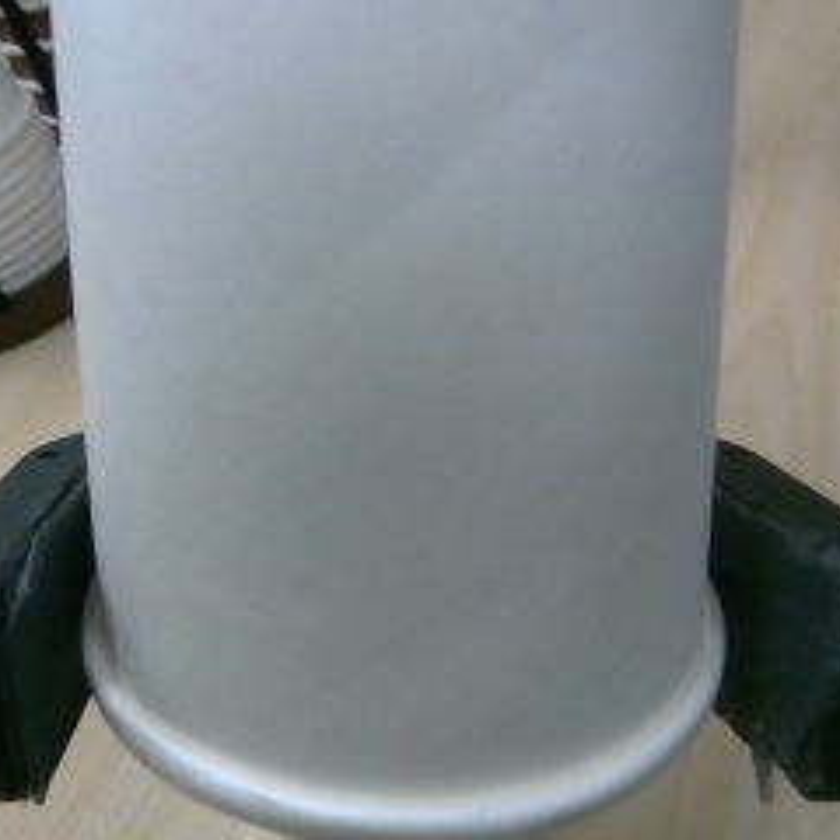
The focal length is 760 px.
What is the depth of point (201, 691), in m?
0.07
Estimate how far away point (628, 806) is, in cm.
12.1
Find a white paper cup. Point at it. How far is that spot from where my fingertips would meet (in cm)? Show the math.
Where the fingertips would meet: at (383, 471), depth ≈ 11.4 cm
White paper cup: at (397, 187), depth ≈ 5.1 cm
Forward = object depth - fingertip depth = 5.1 - 11.4 = -6.3 cm
Right of the fingertips ≈ -0.4 cm
Down from the fingertips ≈ -2.3 cm
Straight-line distance = √(forward² + right² + down²) = √((-6.3)² + (-0.4)² + (-2.3)²) = 6.7 cm
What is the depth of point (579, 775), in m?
0.06
